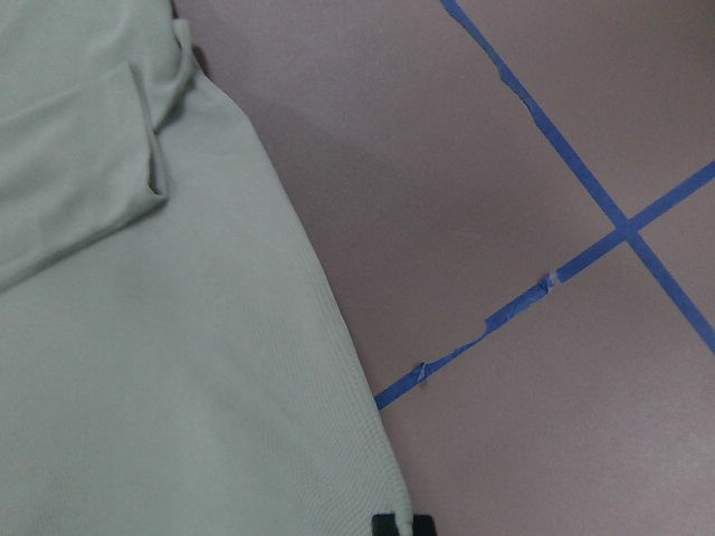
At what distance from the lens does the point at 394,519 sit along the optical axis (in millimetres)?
159

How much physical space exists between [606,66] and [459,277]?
18.9 cm

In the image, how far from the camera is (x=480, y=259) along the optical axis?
1.229 ft

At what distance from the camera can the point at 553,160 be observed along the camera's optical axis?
37.6 cm

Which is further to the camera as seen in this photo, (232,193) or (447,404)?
(232,193)

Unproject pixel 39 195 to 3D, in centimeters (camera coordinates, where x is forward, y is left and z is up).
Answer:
(41.1, 25.5, 5.6)

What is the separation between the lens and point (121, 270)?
0.40 m

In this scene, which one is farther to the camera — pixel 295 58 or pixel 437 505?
pixel 295 58

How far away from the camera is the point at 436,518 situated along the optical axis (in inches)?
14.15

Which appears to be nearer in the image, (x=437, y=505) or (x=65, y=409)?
(x=437, y=505)

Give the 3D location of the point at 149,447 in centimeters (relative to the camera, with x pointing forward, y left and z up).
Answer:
(37.3, 15.1, -13.1)

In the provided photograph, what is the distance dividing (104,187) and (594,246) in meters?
0.37

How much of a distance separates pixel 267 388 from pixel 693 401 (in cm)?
28.7

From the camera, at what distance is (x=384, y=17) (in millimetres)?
399

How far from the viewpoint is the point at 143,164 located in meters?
0.41

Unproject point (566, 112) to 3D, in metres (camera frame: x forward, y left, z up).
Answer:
(0.378, -0.152, 0.113)

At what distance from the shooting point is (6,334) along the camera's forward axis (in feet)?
1.32

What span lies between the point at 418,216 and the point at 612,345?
163 mm

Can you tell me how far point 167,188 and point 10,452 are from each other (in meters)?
0.23

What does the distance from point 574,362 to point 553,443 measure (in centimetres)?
5.8

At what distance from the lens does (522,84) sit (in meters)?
0.38
